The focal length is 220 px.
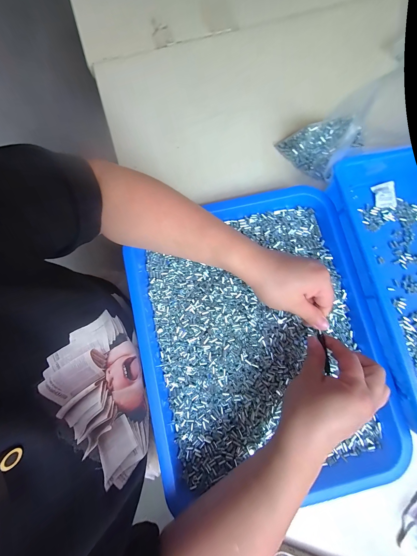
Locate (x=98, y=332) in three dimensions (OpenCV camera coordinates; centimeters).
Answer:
(-10.9, 5.4, 22.0)

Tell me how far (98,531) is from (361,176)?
1.681 feet

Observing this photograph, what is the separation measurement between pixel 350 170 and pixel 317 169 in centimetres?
5.0

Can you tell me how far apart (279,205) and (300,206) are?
0.114 ft

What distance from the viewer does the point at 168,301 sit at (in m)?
0.312

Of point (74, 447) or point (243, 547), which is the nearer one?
point (74, 447)

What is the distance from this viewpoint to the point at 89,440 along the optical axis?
19.0 centimetres

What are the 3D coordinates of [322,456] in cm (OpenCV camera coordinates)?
(10.7, 16.7, 20.8)

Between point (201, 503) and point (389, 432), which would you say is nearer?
point (201, 503)

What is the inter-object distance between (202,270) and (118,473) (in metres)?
0.235

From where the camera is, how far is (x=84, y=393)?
21.2 cm

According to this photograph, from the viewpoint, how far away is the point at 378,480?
261 mm

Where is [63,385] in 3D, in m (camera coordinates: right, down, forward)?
(-0.128, 0.095, 0.197)

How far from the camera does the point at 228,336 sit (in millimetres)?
292

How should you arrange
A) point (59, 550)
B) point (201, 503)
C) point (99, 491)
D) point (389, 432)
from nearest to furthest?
point (59, 550)
point (99, 491)
point (201, 503)
point (389, 432)

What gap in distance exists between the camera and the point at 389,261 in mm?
331

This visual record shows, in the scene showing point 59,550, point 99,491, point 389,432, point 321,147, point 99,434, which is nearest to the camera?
point 59,550

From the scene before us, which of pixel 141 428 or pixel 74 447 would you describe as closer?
pixel 74 447

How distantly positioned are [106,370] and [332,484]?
0.293 meters

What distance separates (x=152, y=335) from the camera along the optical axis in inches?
11.90

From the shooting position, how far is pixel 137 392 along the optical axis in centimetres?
25.6

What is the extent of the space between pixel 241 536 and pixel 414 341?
312 mm

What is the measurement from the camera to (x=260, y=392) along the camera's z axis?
286 millimetres
